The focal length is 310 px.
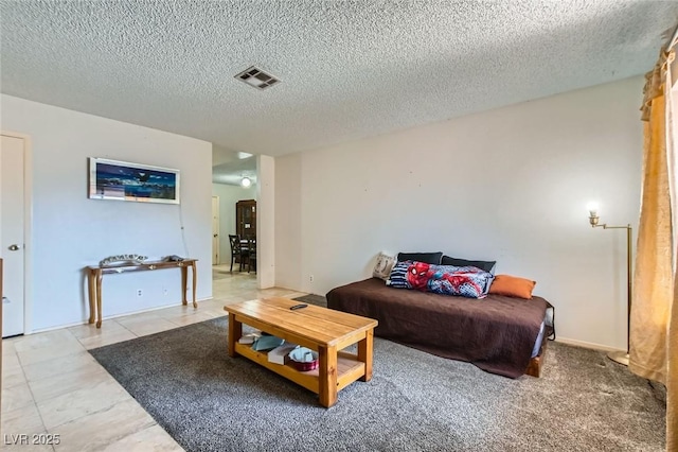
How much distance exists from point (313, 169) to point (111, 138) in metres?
2.79

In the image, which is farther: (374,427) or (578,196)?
(578,196)

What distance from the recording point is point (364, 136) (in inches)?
179

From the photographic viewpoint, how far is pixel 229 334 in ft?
8.95

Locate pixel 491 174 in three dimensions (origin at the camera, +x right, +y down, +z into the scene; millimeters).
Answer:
(1741, -588, 3539)

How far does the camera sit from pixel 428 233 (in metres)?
4.02

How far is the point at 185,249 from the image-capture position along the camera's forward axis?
182 inches

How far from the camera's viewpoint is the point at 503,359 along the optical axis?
248 centimetres

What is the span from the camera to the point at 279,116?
3.67 meters

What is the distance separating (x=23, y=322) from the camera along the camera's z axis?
326cm

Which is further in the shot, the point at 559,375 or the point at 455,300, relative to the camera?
the point at 455,300

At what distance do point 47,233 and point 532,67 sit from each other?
5.14 m

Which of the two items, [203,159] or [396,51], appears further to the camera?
[203,159]

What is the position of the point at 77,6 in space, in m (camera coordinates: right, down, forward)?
(-1.60, -1.34, 1.89)

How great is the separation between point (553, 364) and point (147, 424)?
3.05 meters

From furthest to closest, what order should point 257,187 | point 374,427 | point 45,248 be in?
point 257,187 > point 45,248 > point 374,427

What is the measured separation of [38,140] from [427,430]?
460 cm

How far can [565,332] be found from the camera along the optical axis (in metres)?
3.09

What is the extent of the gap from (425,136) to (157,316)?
4.14 metres

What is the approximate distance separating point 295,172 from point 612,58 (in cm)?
432

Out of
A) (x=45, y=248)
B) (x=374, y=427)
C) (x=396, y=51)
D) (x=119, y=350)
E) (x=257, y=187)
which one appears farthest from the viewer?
(x=257, y=187)

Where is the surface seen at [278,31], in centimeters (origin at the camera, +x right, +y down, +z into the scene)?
(-42, -133, 212)

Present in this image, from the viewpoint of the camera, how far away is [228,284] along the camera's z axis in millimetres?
6055
